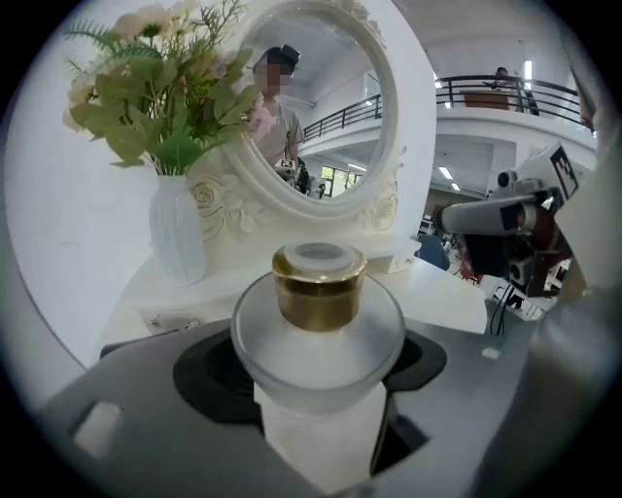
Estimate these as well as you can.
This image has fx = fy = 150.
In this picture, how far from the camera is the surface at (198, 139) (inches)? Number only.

4.9

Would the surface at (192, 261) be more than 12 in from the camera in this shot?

nope

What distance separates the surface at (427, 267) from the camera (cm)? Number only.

49.5

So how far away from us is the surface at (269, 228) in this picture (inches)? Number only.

11.4

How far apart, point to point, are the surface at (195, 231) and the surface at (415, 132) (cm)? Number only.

77.4

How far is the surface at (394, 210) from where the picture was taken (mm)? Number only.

481

